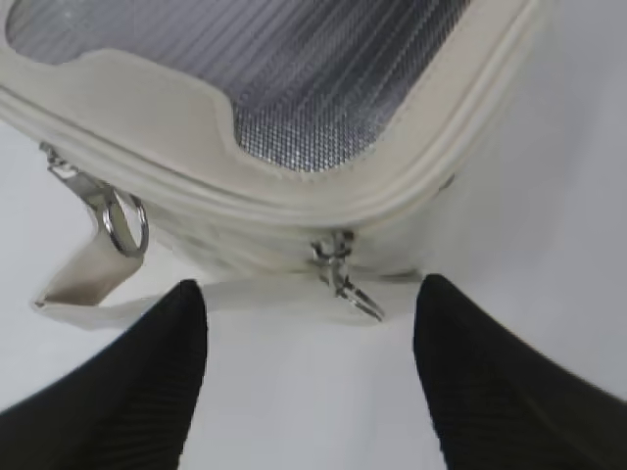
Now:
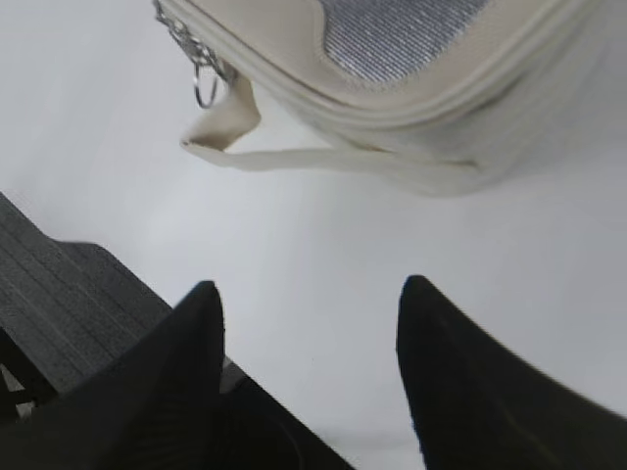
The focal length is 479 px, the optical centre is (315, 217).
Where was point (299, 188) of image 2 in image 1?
hidden
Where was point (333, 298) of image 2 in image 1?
[210, 445]
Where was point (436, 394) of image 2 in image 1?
on the gripper
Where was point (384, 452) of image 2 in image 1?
out of view
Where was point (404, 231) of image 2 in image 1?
[295, 344]
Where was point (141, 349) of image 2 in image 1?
on the gripper
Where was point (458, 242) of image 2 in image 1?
[359, 349]
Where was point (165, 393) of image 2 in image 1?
on the gripper
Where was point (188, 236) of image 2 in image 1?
[5, 385]
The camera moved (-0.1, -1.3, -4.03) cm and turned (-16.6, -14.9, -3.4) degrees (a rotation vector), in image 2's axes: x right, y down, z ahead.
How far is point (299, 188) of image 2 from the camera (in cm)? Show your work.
Match in image 1: hidden, so can't triangulate
Depth by eye ≈ 27.9 cm
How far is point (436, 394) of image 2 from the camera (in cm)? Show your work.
Match in image 1: it moves with the camera, so can't triangulate
Depth by eye ≈ 9.2 cm
